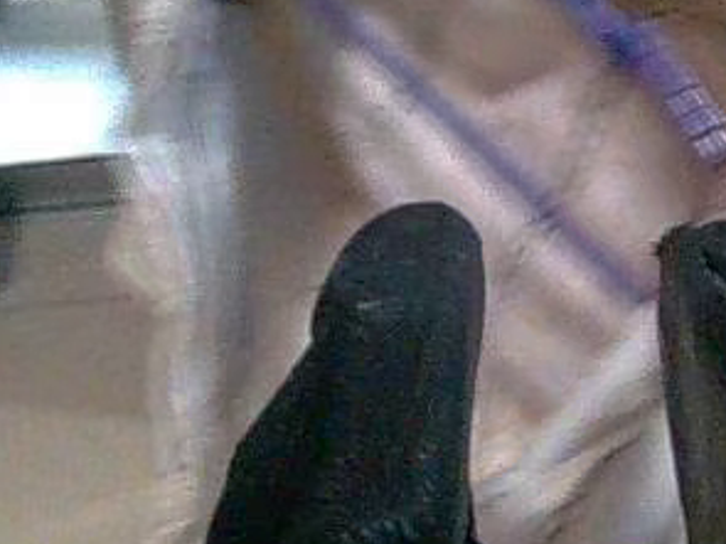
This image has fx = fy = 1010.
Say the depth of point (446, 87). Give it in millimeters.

It's 280 mm away.

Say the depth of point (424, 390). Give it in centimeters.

7.2 cm, roughly.

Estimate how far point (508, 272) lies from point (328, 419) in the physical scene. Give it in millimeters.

They're about 225 mm apart.

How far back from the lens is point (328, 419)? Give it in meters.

0.070 m.

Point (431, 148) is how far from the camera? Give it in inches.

It's 11.6 in away.

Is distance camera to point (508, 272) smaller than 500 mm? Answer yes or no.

yes

